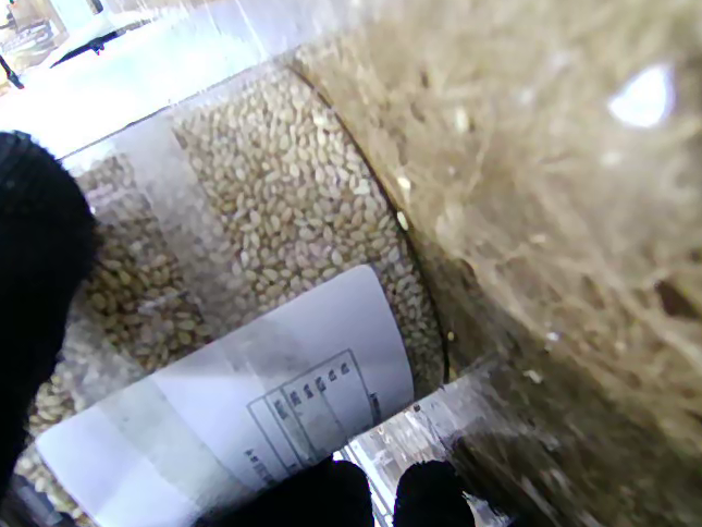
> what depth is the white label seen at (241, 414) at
9.7 centimeters
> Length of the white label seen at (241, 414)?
6.0 centimeters
